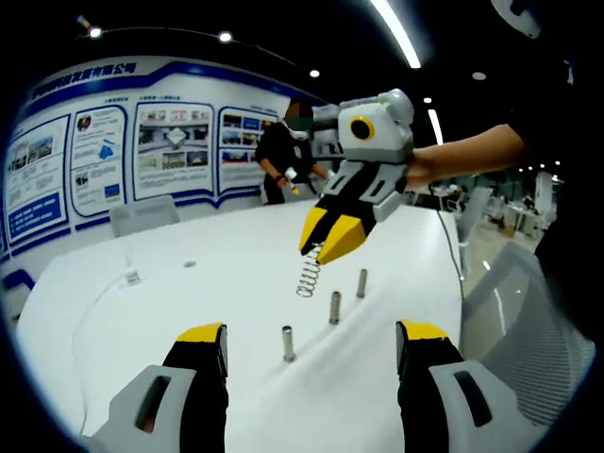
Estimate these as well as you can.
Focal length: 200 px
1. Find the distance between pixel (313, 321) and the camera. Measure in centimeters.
About 29.9 cm
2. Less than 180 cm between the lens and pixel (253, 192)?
Nope
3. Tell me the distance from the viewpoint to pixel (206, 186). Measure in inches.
About 80.8 in
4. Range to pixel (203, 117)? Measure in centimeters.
About 177.8 cm
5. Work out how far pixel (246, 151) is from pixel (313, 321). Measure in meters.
About 2.494 m
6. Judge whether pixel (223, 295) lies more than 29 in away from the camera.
Nope
